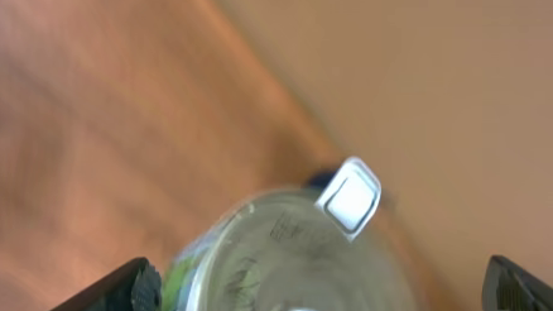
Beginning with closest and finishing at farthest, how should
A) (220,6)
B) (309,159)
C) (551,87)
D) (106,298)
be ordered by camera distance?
(106,298)
(551,87)
(220,6)
(309,159)

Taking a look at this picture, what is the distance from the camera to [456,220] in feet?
2.216

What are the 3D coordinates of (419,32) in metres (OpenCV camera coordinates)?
(0.169, -0.145, 0.461)

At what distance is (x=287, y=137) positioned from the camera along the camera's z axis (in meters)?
0.616

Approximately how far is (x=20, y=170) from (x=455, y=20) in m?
0.457

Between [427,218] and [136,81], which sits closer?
[136,81]

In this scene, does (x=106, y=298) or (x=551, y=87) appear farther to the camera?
(x=551, y=87)

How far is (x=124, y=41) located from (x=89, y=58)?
0.156ft

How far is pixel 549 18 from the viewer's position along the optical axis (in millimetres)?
381

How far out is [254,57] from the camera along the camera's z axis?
0.603 m

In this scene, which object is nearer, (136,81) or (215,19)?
(136,81)

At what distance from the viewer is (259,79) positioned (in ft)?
1.972

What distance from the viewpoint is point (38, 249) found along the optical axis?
388mm

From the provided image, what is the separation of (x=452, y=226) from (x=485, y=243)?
64mm

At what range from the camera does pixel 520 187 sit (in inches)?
22.02

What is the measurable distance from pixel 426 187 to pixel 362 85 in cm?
21.4

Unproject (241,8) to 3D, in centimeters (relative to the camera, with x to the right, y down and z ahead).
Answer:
(-4.7, -20.3, 56.1)

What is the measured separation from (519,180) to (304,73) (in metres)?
0.343

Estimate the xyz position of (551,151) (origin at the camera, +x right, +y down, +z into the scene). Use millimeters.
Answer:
(353, -5, 490)

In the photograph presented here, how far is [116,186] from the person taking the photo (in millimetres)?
442

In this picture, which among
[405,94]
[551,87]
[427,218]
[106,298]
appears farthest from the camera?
[427,218]

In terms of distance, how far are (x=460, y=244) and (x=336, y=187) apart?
327mm

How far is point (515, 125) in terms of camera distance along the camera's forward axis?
0.489m
